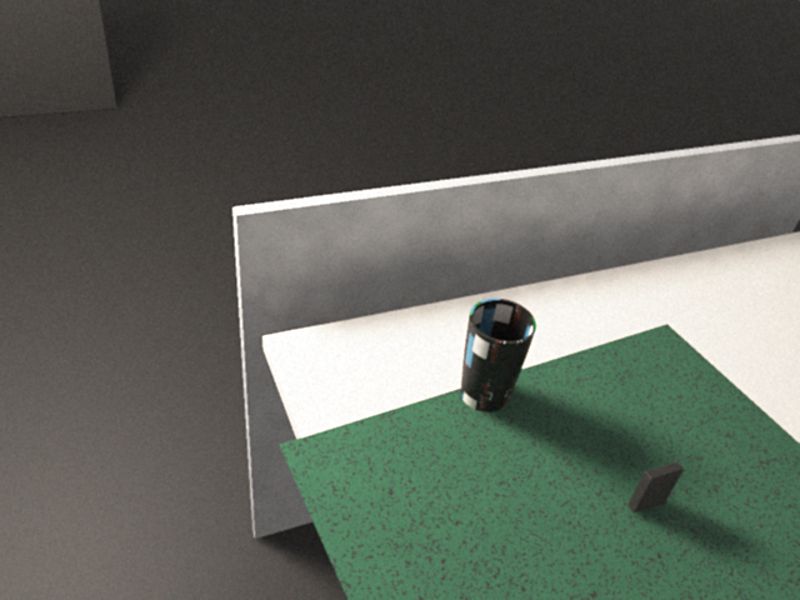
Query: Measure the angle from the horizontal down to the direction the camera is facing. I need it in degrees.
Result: 39°
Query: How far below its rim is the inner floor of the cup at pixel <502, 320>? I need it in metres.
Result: 0.129 m
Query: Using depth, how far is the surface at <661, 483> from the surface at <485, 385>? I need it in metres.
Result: 0.232 m
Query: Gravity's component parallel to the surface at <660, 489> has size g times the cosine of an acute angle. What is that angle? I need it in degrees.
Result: 0°
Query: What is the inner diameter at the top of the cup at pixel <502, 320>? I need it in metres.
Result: 0.076 m
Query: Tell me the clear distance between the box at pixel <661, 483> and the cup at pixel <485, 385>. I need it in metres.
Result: 0.188 m
